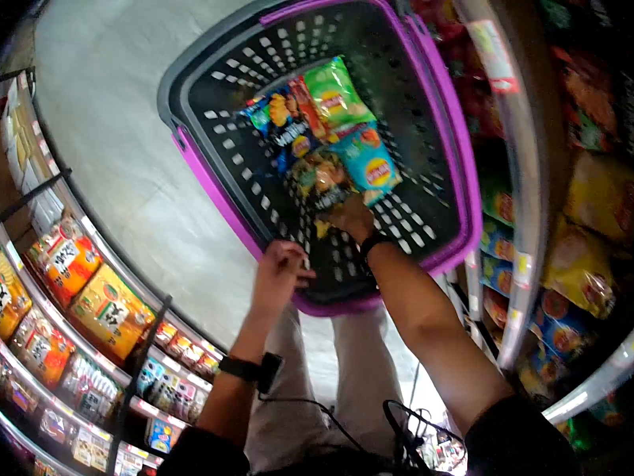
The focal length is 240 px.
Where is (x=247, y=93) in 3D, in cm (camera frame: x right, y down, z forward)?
(-21.9, -45.1, 64.1)

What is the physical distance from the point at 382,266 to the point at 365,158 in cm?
37.5

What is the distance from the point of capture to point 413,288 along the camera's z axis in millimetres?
290

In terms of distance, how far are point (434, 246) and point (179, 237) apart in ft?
3.06

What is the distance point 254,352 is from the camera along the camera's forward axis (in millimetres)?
327

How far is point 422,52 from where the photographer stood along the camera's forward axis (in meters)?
0.27

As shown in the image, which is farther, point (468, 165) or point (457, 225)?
point (457, 225)

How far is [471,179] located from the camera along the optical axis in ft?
1.19

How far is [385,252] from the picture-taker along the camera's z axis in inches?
14.57

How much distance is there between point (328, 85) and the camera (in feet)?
1.90

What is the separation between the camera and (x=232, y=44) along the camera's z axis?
27.0 centimetres

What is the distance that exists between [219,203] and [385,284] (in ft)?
0.95

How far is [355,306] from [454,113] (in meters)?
0.43

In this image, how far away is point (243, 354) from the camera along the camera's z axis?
318mm

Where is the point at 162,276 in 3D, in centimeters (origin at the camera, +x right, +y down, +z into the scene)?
(-76.3, 18.8, 101.5)

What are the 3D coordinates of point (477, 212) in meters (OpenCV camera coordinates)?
(0.313, -0.051, 0.398)

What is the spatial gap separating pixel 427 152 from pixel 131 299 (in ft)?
4.20

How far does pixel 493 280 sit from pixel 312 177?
60.2cm

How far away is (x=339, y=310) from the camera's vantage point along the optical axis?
51.9 cm
